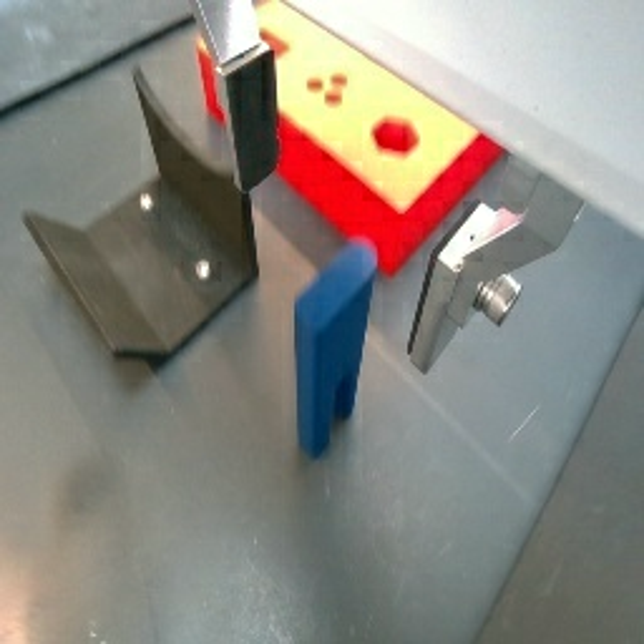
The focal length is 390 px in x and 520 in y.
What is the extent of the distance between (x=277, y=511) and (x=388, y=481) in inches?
2.50

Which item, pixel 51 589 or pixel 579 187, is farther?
pixel 51 589

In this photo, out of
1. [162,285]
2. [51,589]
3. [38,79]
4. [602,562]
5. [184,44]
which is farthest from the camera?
[184,44]

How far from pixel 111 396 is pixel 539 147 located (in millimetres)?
251

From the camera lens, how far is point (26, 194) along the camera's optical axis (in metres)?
0.327

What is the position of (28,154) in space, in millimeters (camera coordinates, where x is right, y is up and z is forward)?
(-258, 113, 351)

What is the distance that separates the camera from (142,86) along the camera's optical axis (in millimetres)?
278

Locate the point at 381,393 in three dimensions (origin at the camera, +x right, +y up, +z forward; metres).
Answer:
(0.042, -0.034, 0.248)

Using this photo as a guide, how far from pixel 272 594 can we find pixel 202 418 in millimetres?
87

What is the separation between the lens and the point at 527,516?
0.706 feet

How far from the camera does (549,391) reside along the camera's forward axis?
249mm

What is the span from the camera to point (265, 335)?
267 millimetres

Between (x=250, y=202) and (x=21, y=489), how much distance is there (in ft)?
0.592

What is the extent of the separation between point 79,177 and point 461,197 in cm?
32.7

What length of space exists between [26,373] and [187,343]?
0.103m

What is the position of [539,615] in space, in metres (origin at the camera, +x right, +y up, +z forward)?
(0.101, -0.098, 0.174)

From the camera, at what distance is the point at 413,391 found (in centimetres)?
24.9

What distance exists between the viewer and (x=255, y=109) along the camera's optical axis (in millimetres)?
150

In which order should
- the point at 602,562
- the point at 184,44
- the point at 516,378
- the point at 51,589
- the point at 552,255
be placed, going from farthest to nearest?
the point at 184,44 → the point at 552,255 → the point at 516,378 → the point at 51,589 → the point at 602,562

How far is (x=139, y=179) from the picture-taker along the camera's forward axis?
336mm

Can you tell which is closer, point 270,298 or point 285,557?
point 285,557

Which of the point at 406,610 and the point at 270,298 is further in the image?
the point at 270,298

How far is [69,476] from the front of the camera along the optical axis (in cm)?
22.2
